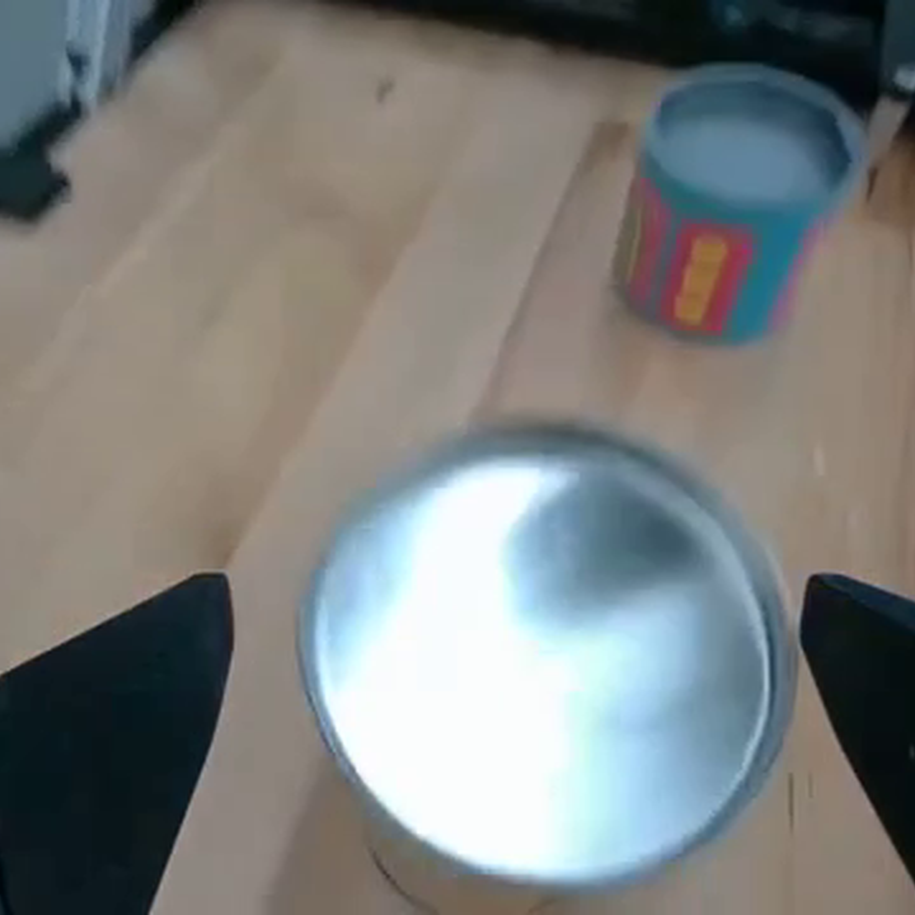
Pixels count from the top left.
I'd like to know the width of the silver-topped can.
~68 millimeters
